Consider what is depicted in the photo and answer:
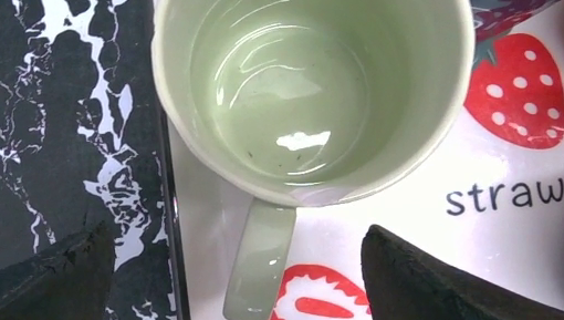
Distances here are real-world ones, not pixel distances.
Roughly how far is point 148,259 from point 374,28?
0.448ft

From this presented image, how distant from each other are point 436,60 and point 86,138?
154 mm

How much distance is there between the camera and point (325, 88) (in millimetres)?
204

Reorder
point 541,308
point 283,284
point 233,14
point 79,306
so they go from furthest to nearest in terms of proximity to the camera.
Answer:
1. point 283,284
2. point 233,14
3. point 79,306
4. point 541,308

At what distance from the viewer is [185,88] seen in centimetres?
14.3

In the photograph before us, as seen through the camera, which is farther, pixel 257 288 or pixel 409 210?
pixel 409 210

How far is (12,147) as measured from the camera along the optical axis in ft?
0.698

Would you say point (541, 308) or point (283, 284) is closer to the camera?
point (541, 308)

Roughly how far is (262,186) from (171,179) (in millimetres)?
87

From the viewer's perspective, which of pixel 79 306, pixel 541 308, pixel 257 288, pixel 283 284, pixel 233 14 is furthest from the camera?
pixel 283 284

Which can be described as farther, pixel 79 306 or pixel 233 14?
pixel 233 14

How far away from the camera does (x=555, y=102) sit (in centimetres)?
22.4

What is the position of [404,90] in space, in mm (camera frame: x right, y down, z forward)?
(41, -23, 166)

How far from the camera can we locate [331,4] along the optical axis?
173 millimetres

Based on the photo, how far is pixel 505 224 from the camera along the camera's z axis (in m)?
0.218

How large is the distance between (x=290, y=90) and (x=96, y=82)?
0.297 ft

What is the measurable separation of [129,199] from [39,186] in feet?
0.141

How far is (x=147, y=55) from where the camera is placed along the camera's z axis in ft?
0.719

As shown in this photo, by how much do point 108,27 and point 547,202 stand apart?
0.214 m

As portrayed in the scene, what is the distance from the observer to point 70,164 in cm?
21.4

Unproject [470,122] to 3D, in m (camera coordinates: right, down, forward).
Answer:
(0.084, -0.017, 0.221)

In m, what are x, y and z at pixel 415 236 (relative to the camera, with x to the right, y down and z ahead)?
(0.058, 0.034, 0.216)

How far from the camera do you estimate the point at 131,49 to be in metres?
0.219
